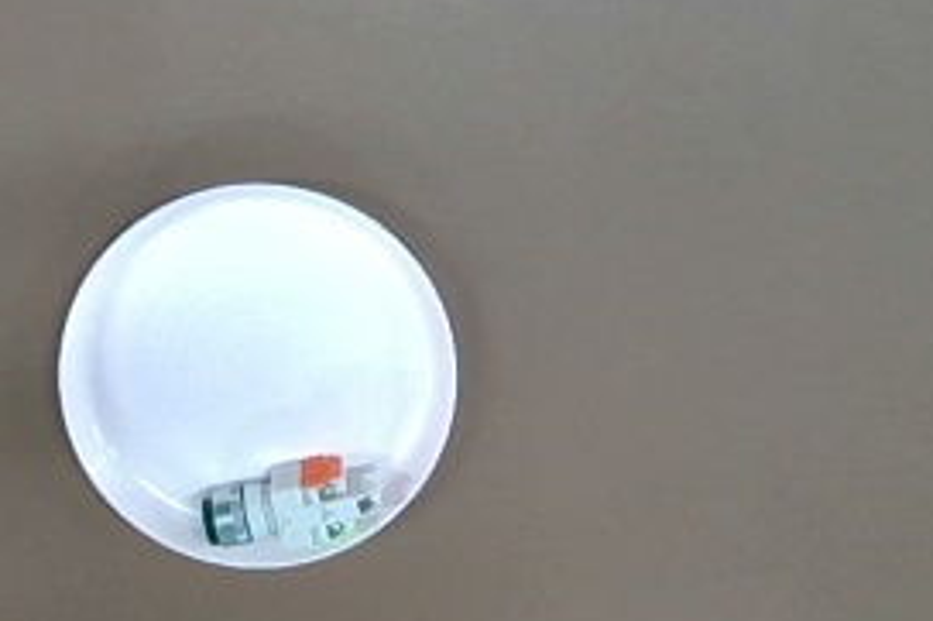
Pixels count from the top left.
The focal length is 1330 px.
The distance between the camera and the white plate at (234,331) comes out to 0.621m.
